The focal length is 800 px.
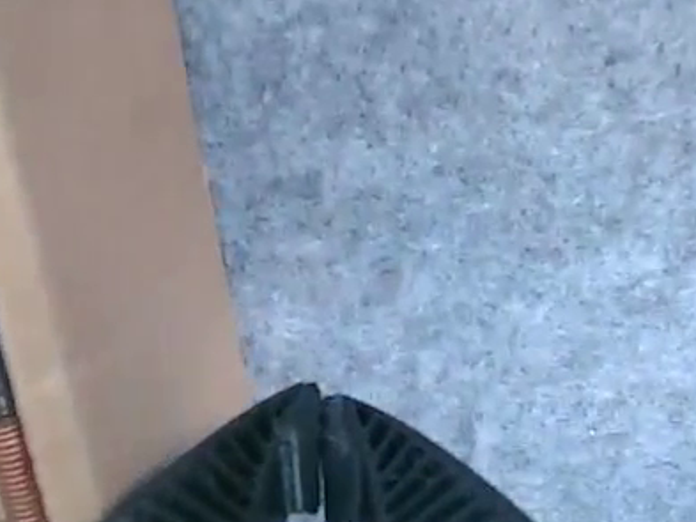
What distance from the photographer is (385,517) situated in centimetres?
10.0

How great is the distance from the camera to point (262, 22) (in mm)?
144

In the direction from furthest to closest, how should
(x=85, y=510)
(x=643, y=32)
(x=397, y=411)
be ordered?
(x=397, y=411) → (x=643, y=32) → (x=85, y=510)

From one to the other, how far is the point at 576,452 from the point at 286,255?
70 mm

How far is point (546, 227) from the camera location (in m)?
0.147

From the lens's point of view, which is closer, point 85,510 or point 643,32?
point 85,510

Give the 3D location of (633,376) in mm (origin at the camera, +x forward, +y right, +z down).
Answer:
(152, 56, 23)

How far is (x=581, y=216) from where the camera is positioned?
5.70 inches

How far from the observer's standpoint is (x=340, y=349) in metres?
0.160

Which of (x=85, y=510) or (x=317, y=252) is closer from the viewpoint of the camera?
(x=85, y=510)

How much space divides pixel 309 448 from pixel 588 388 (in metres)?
0.067

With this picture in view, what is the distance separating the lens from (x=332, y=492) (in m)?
0.113

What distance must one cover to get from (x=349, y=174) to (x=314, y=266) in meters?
0.019

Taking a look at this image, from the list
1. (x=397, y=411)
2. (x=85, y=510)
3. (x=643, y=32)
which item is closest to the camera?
(x=85, y=510)

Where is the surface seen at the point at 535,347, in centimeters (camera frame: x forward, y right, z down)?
(15.3, 3.7, 1.7)

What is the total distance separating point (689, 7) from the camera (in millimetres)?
132

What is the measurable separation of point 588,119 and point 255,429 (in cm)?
7.9

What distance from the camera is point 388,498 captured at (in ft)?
0.337

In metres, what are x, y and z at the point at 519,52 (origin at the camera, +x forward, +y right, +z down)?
(0.138, 0.030, -0.037)

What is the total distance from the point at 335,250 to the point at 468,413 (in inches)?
1.67

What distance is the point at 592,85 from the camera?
0.138 m

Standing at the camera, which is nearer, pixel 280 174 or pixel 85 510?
pixel 85 510
